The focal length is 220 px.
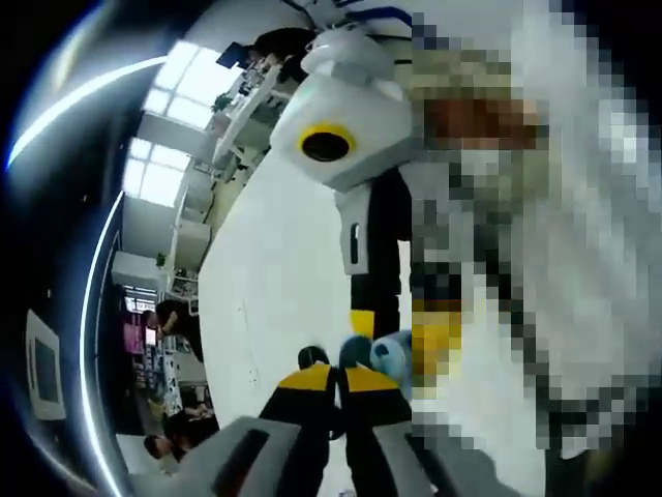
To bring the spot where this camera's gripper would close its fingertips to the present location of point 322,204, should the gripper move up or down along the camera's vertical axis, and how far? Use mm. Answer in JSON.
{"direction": "up", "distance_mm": 172}

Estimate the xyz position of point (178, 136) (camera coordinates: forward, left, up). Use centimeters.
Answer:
(311.5, 333.3, 267.0)

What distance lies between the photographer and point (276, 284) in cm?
50.9

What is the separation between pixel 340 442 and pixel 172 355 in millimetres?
3211

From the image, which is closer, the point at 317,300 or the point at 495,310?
the point at 495,310

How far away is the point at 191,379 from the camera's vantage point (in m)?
2.243

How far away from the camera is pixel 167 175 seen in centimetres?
367.5

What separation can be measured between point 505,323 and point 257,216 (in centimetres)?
68.3

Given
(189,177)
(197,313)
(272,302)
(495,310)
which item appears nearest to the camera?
(495,310)

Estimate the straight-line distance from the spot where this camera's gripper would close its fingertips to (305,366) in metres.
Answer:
0.276

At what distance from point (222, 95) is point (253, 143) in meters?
0.886

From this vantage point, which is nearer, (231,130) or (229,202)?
(231,130)

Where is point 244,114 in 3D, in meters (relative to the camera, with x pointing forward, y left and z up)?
(1.548, 0.848, 1.372)

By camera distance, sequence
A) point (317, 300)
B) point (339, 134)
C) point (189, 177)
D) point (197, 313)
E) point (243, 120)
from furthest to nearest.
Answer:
point (189, 177) → point (197, 313) → point (243, 120) → point (317, 300) → point (339, 134)

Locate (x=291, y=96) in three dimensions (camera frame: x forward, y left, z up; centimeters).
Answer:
(151.4, 40.4, 148.8)

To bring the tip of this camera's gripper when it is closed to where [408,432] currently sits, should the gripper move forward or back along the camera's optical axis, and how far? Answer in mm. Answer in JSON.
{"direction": "back", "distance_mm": 73}

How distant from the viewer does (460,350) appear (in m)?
0.224

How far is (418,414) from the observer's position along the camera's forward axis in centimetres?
23.7

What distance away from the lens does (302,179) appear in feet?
1.696

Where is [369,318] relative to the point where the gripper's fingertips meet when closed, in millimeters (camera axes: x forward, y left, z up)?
(8, -23, 16)

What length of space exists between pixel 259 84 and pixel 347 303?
2240mm

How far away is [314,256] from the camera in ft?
1.417

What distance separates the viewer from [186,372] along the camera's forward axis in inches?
88.48

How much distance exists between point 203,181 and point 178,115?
72.08 inches

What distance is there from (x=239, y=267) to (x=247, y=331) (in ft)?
0.729

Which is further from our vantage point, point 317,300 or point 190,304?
point 190,304

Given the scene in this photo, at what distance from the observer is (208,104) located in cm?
290.8
